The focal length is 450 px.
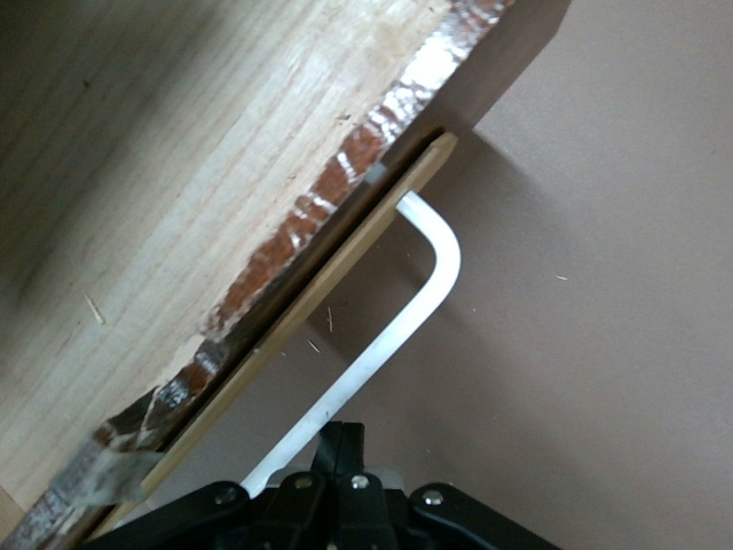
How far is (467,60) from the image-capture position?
10.4 centimetres

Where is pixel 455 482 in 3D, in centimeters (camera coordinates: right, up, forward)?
(5.7, -13.5, 29.4)

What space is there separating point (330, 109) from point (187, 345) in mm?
114

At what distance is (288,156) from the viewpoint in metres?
0.189

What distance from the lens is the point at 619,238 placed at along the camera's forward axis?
0.865 feet

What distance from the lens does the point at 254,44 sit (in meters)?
0.190

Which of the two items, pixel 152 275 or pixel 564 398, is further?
pixel 564 398

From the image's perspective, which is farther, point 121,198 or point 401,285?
point 401,285

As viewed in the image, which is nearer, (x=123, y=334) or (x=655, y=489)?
(x=123, y=334)

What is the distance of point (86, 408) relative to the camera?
21.5 cm

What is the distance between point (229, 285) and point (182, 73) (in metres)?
0.130

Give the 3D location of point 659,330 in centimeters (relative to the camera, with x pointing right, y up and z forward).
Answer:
(17.2, -3.0, 26.2)

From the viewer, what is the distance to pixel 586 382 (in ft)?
0.893

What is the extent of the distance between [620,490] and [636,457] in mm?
23

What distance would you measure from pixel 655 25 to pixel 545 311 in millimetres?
176

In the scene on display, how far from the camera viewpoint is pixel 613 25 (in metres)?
0.258

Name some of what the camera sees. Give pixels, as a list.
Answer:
- white handle (424, 288)

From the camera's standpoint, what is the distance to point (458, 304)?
0.287 meters
